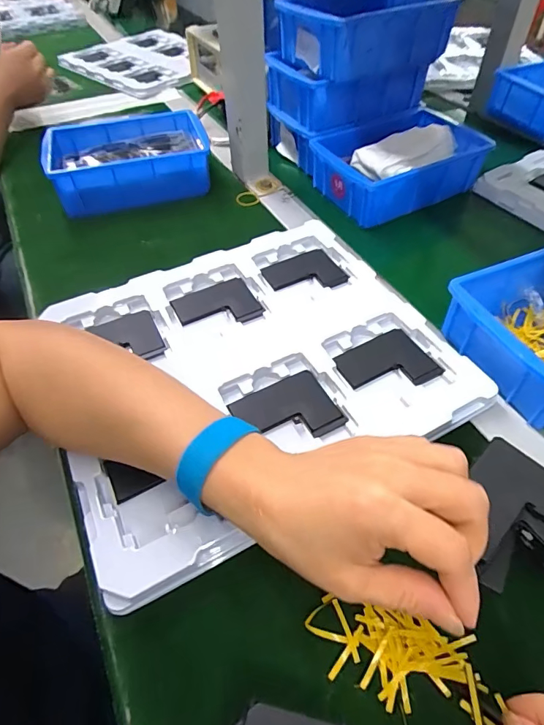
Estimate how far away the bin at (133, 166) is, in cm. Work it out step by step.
Edges: (44, 175), (210, 149)
Actual size ≈ 22.8 cm
Size in the image = √((210 − 44)² + (175 − 149)²) = 168 px
Focal length ≈ 430 px
Distance from the camera = focal length × actual size / size in the image = 430 × 22.8 / 168 = 58.4 cm
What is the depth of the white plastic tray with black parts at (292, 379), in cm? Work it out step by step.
Edges: (103, 604), (495, 384)
Actual size ≈ 40.1 cm
Size in the image = √((495 − 103)² + (604 − 384)²) = 450 px
Distance from the camera = focal length × actual size / size in the image = 430 × 40.1 / 450 = 38.3 cm
